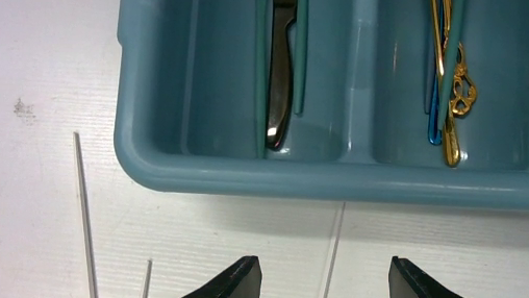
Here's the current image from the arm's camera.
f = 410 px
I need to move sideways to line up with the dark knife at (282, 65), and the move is 3 cm left.
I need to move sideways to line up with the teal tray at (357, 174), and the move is 2 cm right.
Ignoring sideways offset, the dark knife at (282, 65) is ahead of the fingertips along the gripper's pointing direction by 20 cm.
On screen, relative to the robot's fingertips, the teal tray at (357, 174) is higher.
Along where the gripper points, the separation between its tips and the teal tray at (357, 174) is 7 cm.
